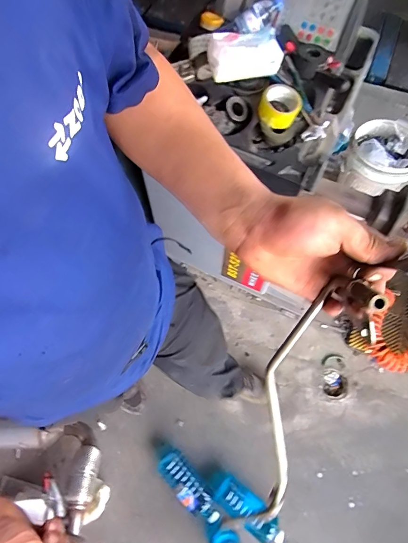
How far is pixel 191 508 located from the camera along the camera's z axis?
110.6 cm

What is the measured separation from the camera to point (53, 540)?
14.50 inches

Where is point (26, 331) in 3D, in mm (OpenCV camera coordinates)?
(-144, 48, 290)

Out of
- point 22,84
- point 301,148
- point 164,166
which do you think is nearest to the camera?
point 22,84

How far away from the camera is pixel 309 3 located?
83.2cm

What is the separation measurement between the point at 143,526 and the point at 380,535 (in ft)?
2.53

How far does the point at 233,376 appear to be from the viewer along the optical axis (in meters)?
1.15

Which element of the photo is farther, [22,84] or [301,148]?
[301,148]

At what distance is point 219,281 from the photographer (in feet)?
4.85

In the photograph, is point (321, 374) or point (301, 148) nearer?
point (301, 148)

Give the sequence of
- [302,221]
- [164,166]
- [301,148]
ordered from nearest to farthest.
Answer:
[302,221] < [164,166] < [301,148]

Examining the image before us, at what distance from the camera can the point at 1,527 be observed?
1.108 ft

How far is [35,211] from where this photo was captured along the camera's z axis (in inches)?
9.65

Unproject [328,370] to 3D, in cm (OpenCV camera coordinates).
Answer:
(47.4, 37.7, 135.6)

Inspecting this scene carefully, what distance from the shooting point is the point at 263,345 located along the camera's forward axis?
1394 millimetres

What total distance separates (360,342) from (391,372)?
16.2 centimetres

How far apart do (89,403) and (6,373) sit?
0.714ft

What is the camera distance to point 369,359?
1.34 metres

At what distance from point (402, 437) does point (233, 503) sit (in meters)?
0.66

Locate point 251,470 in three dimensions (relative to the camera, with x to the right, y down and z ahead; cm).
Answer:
(16.3, 68.2, 121.9)

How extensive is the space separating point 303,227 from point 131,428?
1.22 m

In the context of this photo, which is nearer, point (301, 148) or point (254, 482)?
point (301, 148)

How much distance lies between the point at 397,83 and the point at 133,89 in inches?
71.60
